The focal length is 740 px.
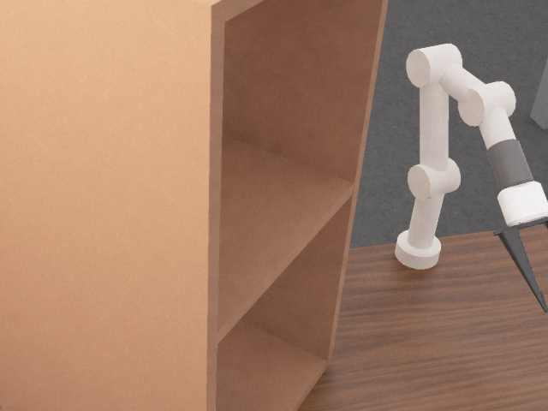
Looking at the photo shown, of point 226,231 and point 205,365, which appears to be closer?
point 205,365

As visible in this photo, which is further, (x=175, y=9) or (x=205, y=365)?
(x=205, y=365)

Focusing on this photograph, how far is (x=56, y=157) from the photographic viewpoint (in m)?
0.63

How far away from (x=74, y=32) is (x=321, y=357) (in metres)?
0.65

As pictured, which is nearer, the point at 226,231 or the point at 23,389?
the point at 226,231

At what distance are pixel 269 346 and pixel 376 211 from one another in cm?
192.3

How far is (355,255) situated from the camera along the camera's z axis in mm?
1273

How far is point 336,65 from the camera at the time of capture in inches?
31.64

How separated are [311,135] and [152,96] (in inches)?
14.14

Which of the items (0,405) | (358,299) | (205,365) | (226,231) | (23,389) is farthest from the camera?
(358,299)

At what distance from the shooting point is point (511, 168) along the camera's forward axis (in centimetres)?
104.7

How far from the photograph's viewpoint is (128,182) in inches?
23.51

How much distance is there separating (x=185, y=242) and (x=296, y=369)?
49.4 cm

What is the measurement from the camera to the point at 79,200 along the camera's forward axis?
25.32 inches

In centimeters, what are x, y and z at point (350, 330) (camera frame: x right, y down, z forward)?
(11.7, 19.0, 112.8)

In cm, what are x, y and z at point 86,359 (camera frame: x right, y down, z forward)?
(-19.7, 16.1, 77.4)

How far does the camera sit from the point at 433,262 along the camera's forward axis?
4.099ft

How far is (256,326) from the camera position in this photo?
1095 mm

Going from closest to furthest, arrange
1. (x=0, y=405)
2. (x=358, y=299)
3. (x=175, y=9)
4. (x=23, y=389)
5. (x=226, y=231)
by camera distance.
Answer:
(x=175, y=9) → (x=226, y=231) → (x=23, y=389) → (x=0, y=405) → (x=358, y=299)

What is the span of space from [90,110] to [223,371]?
0.55m

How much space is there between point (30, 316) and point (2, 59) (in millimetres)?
306

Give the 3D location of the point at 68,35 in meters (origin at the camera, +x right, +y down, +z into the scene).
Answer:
(-0.153, -0.126, 0.548)

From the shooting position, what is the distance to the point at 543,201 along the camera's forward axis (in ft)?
3.39
